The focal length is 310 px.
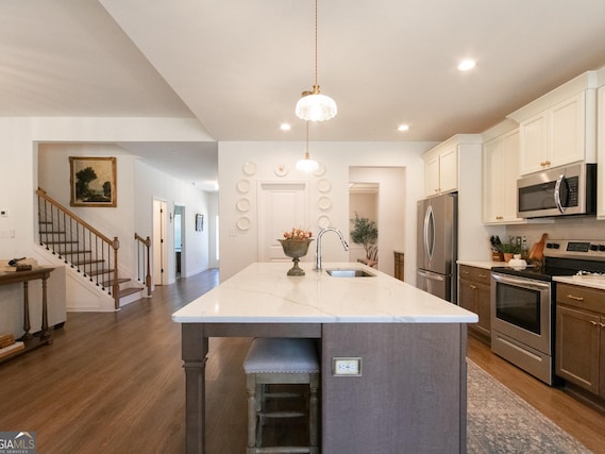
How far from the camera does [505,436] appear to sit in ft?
5.90

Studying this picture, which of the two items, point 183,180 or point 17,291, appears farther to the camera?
point 183,180

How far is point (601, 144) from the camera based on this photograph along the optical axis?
2.24 m

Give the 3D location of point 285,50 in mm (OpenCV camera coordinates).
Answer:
(-125, -1323, 2343)

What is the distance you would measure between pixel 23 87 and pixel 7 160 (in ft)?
5.05

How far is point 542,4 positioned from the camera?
6.00ft

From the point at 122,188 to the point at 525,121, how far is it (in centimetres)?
613

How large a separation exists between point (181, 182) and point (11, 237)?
3986 mm

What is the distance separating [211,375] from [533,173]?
3.39 metres

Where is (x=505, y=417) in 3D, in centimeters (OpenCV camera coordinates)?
(131, 122, 198)

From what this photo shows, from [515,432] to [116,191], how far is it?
20.9 ft

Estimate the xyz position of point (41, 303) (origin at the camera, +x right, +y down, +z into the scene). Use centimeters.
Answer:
(-291, 86, 355)

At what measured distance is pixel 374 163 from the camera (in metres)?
4.74

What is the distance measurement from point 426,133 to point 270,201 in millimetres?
2463

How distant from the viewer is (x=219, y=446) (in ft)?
5.70

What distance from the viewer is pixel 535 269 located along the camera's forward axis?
9.36 feet

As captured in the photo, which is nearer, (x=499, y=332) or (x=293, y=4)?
(x=293, y=4)

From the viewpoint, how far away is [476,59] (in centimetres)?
242

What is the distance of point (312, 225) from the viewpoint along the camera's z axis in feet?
15.6

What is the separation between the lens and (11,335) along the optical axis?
10.1 ft

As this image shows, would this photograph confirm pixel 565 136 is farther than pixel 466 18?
Yes

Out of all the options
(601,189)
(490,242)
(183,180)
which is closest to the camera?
(601,189)

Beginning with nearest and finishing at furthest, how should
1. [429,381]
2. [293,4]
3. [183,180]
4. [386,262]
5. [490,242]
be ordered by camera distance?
[429,381] → [293,4] → [490,242] → [386,262] → [183,180]
